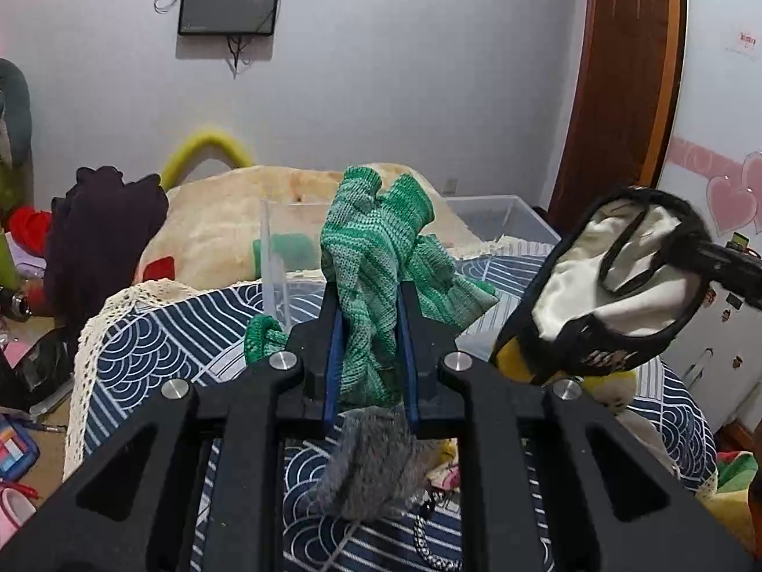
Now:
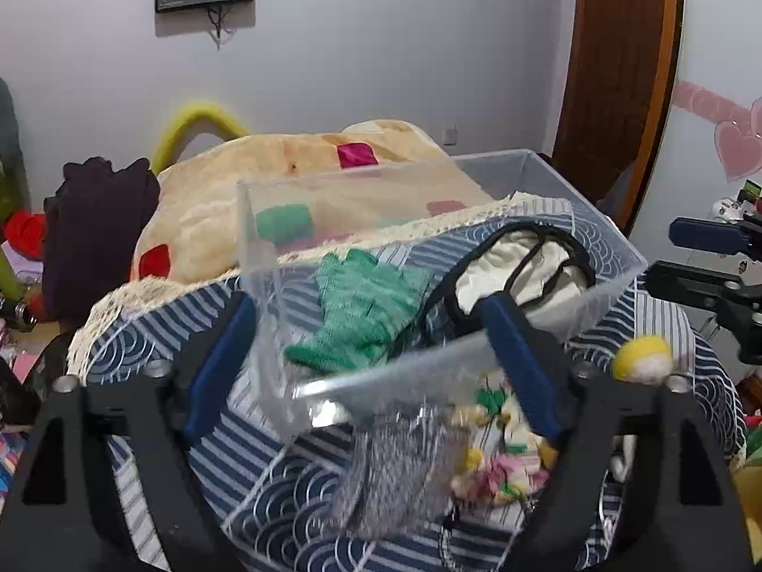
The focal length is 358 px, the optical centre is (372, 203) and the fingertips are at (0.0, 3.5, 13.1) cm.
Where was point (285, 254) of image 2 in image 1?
[292, 272]
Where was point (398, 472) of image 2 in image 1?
[382, 453]
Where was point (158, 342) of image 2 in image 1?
[171, 334]
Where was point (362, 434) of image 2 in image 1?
[353, 420]
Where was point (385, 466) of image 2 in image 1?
[371, 447]
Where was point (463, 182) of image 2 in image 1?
[455, 224]
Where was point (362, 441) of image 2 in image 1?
[352, 425]
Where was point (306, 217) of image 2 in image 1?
[308, 245]
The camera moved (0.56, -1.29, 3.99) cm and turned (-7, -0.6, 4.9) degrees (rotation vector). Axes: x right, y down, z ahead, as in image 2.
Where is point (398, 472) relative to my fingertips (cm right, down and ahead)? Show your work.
Same point in image 1: (382, 453)
Lens distortion: too large to triangulate
Depth by eye ≈ 13.2 cm
Right of the camera ≈ 1.2 cm
Down from the camera ≈ 12.6 cm
Offset = (right, down, depth) - fingertips = (1.2, 12.6, 13.2) - (0.0, 3.5, 13.1) = (1.2, 9.1, 0.1) cm
Would closing now pinch that exact spot? no
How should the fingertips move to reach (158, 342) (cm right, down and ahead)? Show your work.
Same point in image 1: (171, 334)
Lens distortion: large, but it has little effect on this depth
With the camera's turn undone = (171, 334) rotated by (7, 0.6, -4.9) degrees = (193, 301)
Parallax in y = 301 - 342 = -41 px
Pixels from centre = 301 - 203 = 98 px
Depth = (focal length * move down - pixels from centre * move ahead) / parallax = (358 * (-1.29) - 98 * 3.99) / (-41) = (-461.82 - 391.02) / (-41) = -852.84 / (-41) = 20.8 cm
Right of the camera ≈ -15.3 cm
Down from the camera ≈ 10.0 cm
Offset = (right, down, depth) - fingertips = (-15.3, 10.0, 20.8) - (0.0, 3.5, 13.1) = (-15.3, 6.5, 7.7) cm
Would closing now pinch that exact spot? no
